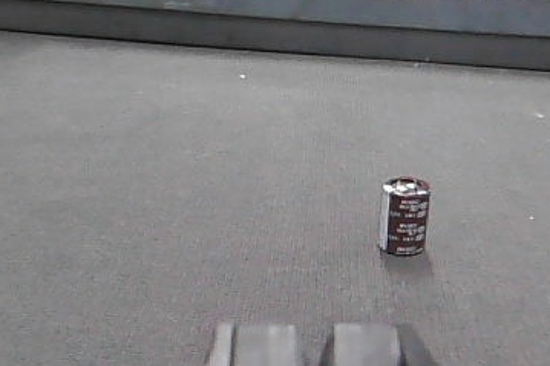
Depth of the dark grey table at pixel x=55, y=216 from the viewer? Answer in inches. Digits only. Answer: 19.3
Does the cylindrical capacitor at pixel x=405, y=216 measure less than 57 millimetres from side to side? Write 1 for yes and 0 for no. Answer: 1
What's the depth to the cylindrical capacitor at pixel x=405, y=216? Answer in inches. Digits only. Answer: 18.0
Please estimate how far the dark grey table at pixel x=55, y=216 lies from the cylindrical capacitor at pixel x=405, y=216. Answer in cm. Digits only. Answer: 22.4
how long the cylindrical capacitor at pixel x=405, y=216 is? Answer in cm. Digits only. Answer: 4.9
